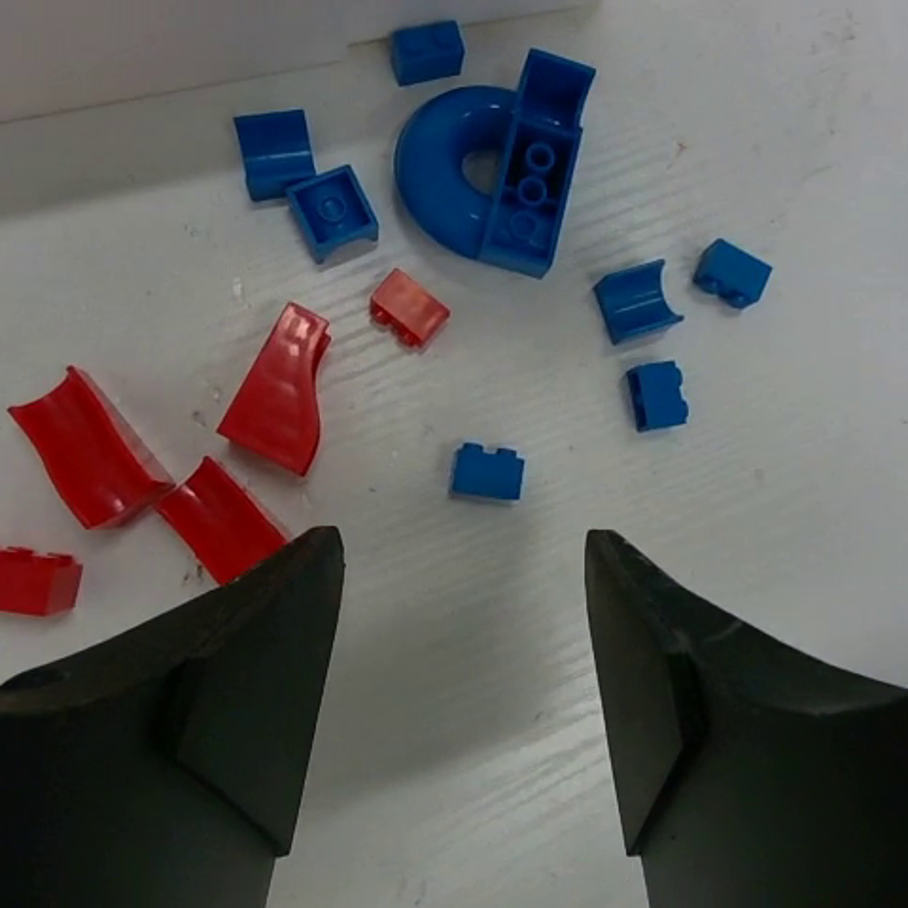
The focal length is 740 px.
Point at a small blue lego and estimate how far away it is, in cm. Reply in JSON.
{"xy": [335, 216], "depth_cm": 16.5}
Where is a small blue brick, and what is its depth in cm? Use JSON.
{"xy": [428, 52], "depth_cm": 17.1}
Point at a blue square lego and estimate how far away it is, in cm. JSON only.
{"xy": [483, 473], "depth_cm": 17.0}
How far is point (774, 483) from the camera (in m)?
0.189
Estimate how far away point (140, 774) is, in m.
0.065
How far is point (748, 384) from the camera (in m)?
0.189
